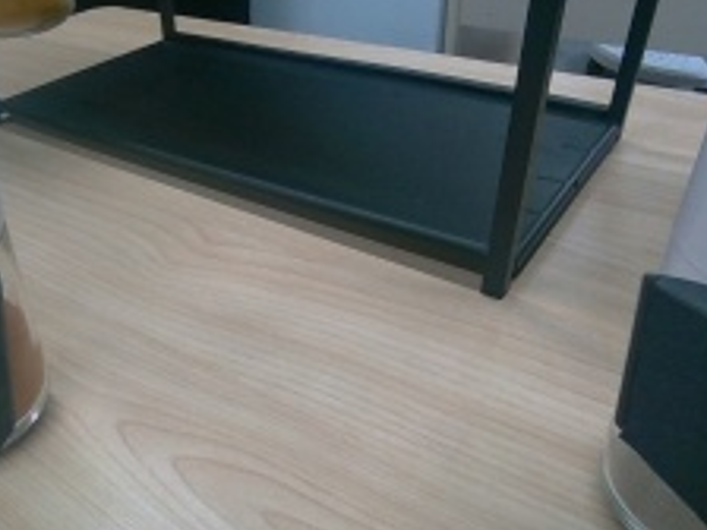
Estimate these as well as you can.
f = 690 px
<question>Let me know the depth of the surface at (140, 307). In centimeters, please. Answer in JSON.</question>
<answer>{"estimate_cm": 31.3}</answer>
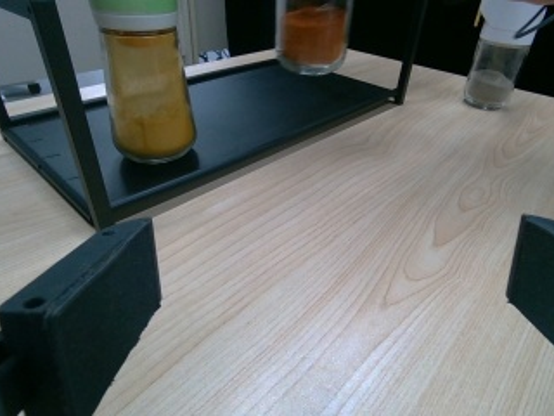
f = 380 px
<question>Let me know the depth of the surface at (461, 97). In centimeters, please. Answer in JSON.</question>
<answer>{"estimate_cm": 55.5}</answer>
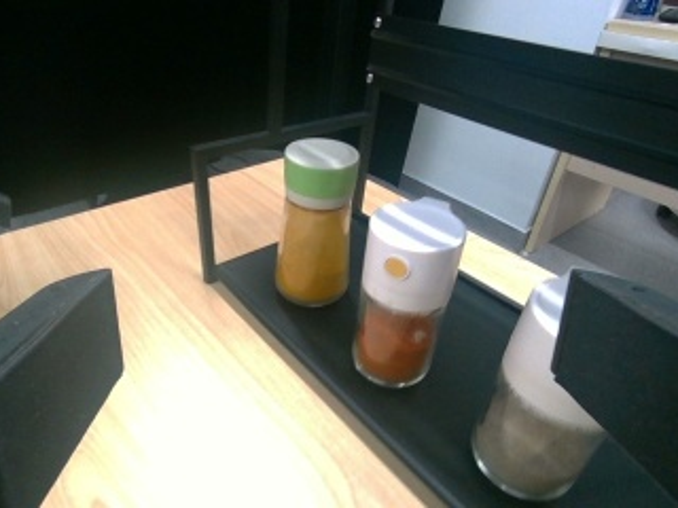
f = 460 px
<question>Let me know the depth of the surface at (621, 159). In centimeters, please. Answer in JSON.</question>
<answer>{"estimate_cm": 29.7}</answer>
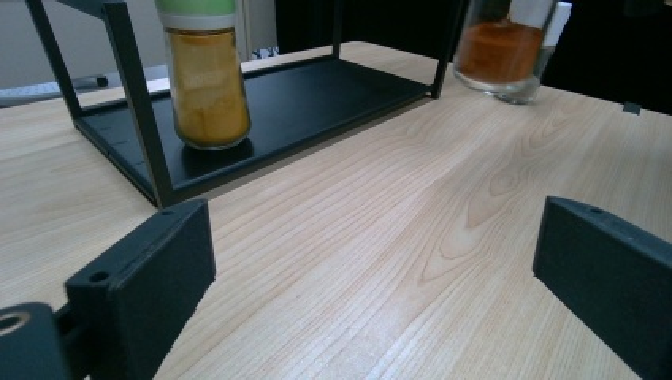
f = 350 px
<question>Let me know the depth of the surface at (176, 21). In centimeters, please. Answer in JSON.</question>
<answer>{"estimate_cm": 25.9}</answer>
